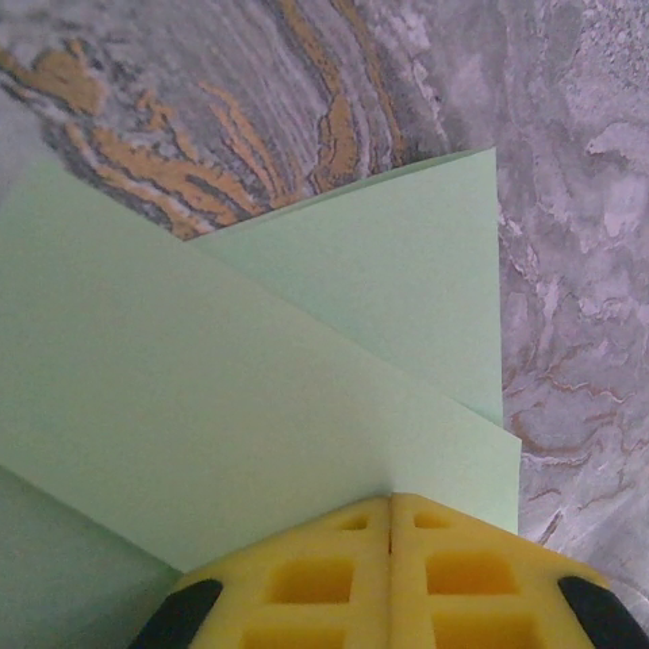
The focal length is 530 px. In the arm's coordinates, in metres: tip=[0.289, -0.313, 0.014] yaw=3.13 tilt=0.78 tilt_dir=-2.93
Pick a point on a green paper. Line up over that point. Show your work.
Green paper: at (138, 379)
Going straight down, the gripper lands at: (381, 522)
Gap right in the picture: about -0.037 m
Gap up in the picture: about 0.039 m
Picture right, in the arm's axes = (cos(yaw), sin(yaw)) = (cos(3.13), sin(3.13)) = (-1.000, 0.012)
Picture up, in the arm's axes = (-sin(yaw), cos(yaw)) = (-0.012, -1.000)
Move = gap right * picture right + gap up * picture up = -0.037 * (-1.000, 0.012) + 0.039 * (-0.012, -1.000) = (0.037, -0.039) m
New position = tip + move = (0.289, -0.313) + (0.037, -0.039) = (0.326, -0.352) m
Distance to move = sqrt(0.037^2 + (-0.039)^2) = 0.054 m
Already lined up (within 0.02 m)? 0.054 >= 0.02, so no
